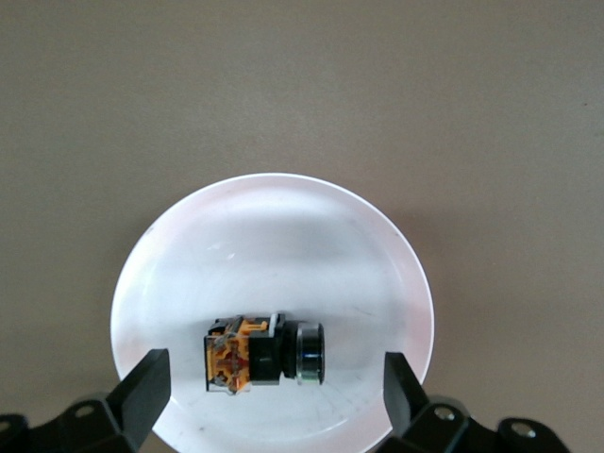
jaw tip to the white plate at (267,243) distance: 7.6 centimeters.
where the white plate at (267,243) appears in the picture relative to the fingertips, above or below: Above.
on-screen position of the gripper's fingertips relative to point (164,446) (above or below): Above.
